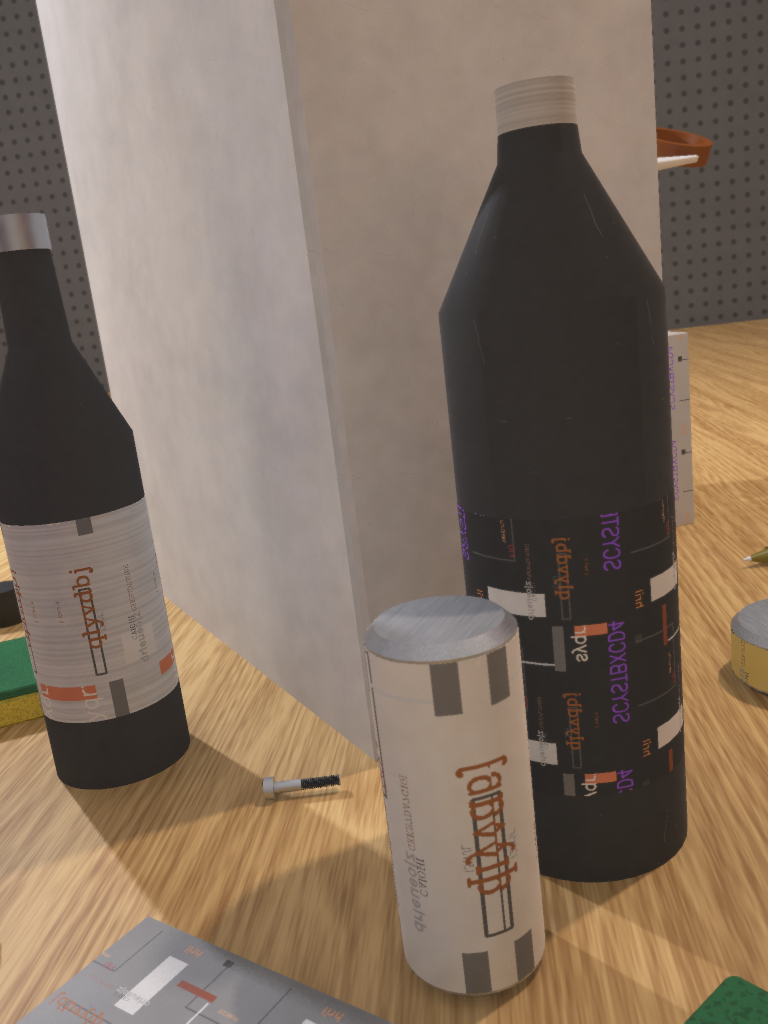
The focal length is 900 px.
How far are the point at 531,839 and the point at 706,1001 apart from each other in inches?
2.90

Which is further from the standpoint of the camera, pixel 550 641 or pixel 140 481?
pixel 140 481

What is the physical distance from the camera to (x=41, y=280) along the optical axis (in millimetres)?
452

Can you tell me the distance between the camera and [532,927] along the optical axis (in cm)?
31.7

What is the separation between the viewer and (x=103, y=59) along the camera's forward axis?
0.619m

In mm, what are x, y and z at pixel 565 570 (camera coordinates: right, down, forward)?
(68, 22, 337)

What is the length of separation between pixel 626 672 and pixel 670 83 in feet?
9.646

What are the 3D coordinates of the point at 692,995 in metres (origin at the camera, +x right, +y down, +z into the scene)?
(0.105, 0.165, 0.307)

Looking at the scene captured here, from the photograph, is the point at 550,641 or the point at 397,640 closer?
the point at 397,640

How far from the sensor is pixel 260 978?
1.014 feet

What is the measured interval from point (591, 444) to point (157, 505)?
511 mm

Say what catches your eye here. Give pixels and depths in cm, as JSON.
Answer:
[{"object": "bolt", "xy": [296, 785], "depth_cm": 45.6}]

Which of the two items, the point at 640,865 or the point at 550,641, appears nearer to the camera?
the point at 550,641

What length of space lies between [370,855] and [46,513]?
0.752ft

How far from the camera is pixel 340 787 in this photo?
1.517 ft

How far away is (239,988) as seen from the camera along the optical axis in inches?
12.04

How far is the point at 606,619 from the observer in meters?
0.341

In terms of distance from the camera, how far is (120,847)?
433 mm
